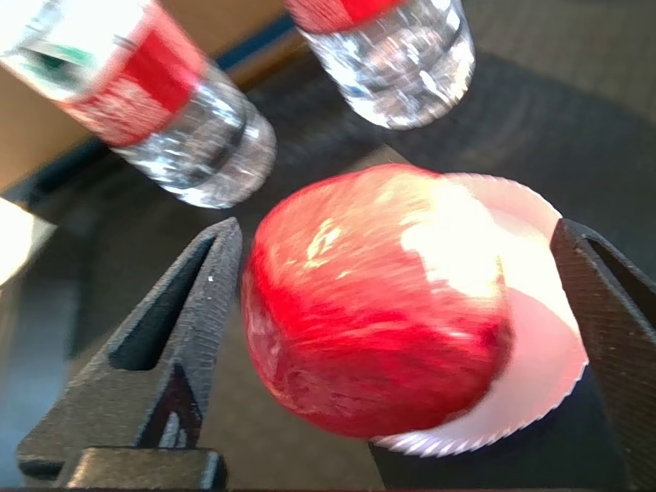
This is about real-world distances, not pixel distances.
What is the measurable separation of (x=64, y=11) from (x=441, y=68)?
0.160 m

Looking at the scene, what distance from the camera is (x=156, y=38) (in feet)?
0.697

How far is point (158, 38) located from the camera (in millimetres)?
213

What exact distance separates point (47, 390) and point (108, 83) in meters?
0.179

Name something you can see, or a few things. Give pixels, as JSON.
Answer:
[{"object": "white fluted paper cup", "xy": [530, 330]}]

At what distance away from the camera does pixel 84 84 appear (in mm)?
205

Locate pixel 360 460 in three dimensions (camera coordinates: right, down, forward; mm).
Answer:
(13, 85, 180)

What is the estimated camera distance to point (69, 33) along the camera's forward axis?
0.623 ft

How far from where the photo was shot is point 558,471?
0.485 feet

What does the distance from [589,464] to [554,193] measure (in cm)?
10.3

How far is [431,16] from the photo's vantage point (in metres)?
0.195

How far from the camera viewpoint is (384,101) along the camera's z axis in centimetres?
22.4

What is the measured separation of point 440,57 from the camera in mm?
209

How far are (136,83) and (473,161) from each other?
0.520ft

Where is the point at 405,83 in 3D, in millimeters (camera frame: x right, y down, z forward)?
(36, -77, 214)
